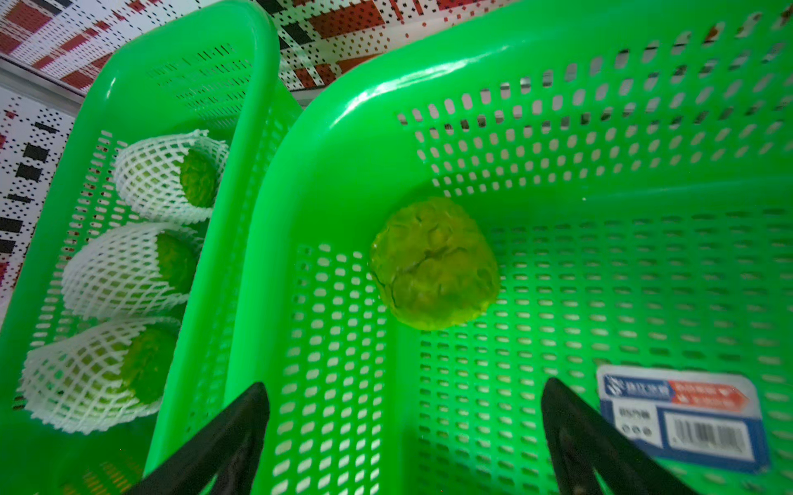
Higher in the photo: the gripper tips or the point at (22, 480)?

the gripper tips

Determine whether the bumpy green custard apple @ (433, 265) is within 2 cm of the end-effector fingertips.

no

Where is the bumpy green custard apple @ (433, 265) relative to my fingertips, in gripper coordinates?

1.4 cm to the right, then 2.5 cm up, then 4.3 cm forward

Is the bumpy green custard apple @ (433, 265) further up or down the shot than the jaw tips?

up

